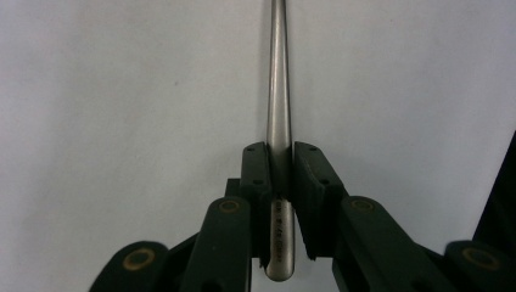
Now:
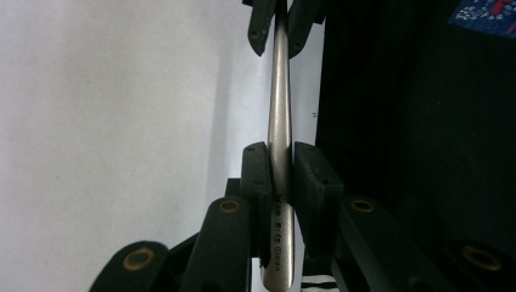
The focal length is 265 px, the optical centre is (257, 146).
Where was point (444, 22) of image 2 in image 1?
out of view
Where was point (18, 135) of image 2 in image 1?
[139, 17]
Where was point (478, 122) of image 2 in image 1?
out of view
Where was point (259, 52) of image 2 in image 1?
moved
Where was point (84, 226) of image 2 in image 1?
[194, 153]
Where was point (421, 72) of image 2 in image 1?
out of view
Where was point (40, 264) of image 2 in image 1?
[135, 187]
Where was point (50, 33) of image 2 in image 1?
out of view
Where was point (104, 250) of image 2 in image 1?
[212, 188]
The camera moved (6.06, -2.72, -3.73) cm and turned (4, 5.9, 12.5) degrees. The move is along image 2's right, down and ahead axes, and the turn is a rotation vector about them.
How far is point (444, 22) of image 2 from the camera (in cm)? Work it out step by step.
Same point in image 1: out of view, so can't triangulate
Depth ~ 19.8 cm
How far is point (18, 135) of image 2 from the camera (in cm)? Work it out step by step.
Same point in image 1: (139, 17)
Lens distortion: small
With the camera's turn undone = (139, 17) rotated by (-4, -5.9, -12.5) degrees = (84, 64)
Shift in y = 64 - 135 = -71 px
Pixels from centre = 64 - 146 = -82 px
Depth = (focal length * move down - pixels from centre * move ahead) / shift = (265 * (-2.72) - (-82) * (-3.73)) / (-71) = (-720.8 - 305.86) / (-71) = -1026.66 / (-71) = 14.5 cm
